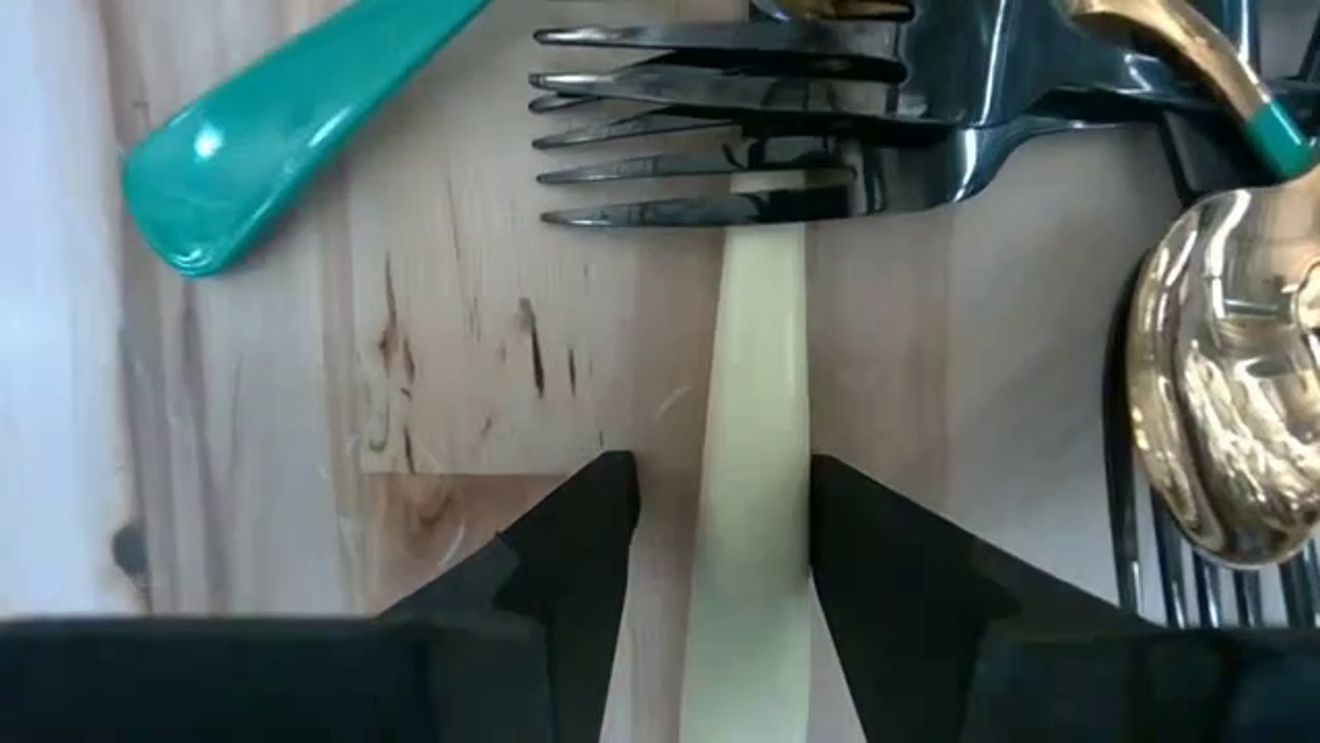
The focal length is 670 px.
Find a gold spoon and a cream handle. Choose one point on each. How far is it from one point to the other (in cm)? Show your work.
Gold spoon: pixel (1219, 393), depth ≈ 8.6 cm
Cream handle: pixel (753, 413), depth ≈ 9.2 cm
Gap in the image plane ≈ 5.9 cm
Depth gap = 9.2 - 8.6 = 0.6 cm
Distance = √(gap in the image plane² + depth gap²) = √(5.9² + 0.6²) = 5.9 cm
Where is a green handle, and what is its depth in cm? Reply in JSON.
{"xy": [269, 135], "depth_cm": 8.9}
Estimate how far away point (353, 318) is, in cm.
9.7
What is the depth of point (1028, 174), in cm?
9.5
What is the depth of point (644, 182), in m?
0.092
